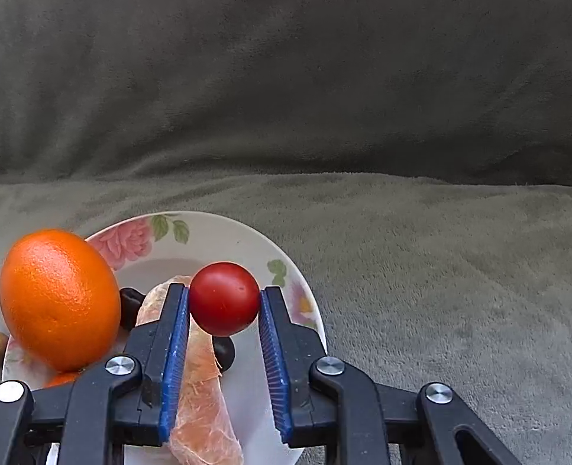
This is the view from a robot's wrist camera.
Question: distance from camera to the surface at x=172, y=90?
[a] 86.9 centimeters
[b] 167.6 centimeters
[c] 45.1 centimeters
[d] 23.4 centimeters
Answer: d

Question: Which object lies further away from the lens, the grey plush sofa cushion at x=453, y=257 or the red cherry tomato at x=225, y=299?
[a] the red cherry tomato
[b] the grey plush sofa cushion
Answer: b

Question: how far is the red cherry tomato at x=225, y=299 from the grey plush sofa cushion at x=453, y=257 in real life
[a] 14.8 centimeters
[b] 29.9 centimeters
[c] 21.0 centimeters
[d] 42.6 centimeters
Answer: a

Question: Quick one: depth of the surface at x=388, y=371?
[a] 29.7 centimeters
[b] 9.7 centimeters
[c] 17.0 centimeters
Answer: c

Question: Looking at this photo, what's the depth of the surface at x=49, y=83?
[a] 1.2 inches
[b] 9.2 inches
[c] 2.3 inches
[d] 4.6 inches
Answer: b

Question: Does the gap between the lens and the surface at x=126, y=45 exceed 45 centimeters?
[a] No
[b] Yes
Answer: a

